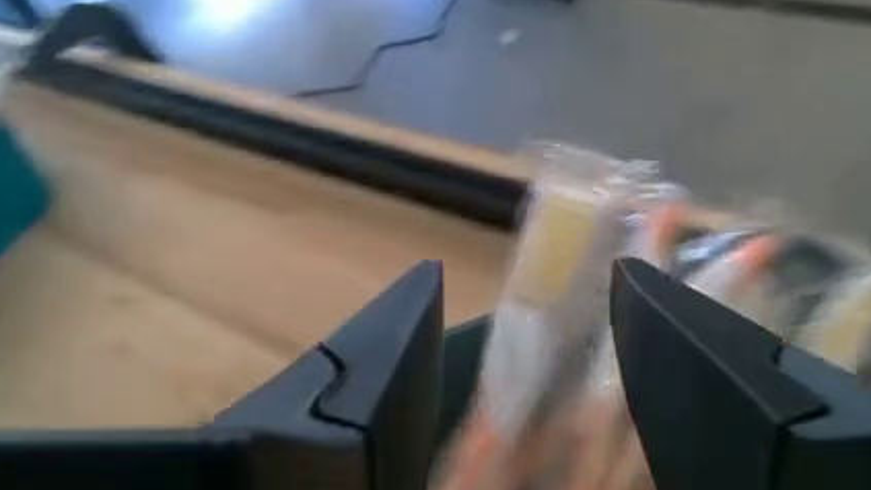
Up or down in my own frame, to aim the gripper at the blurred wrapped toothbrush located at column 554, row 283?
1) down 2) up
1

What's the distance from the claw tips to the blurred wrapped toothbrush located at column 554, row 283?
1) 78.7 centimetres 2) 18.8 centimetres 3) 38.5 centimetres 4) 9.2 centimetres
4

